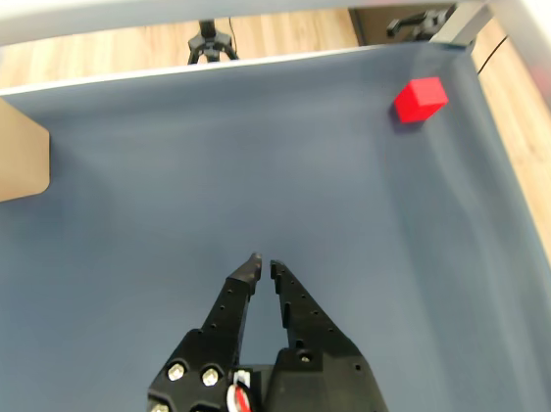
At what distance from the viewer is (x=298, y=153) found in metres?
0.27

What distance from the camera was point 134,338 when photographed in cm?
21.2

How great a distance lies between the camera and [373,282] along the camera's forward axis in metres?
0.25

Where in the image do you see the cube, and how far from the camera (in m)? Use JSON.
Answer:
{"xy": [421, 99], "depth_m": 0.273}

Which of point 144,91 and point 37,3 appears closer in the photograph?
point 37,3

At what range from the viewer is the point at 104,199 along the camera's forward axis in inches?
9.15

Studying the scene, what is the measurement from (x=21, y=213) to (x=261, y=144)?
10.14 inches

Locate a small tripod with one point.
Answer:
(210, 39)

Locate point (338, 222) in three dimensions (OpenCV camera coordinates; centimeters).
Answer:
(6.5, 1.8, 25.9)

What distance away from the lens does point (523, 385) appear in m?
0.24

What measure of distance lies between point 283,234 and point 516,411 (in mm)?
270

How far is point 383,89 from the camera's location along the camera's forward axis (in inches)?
11.77

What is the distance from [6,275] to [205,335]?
25.8 centimetres

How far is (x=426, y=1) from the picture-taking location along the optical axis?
276mm

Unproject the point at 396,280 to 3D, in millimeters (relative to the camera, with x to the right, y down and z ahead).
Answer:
(120, 75, 252)

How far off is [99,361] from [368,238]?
28.2 cm

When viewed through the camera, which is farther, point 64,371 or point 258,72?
point 258,72

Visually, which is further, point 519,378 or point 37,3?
point 519,378

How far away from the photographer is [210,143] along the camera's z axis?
0.26 m
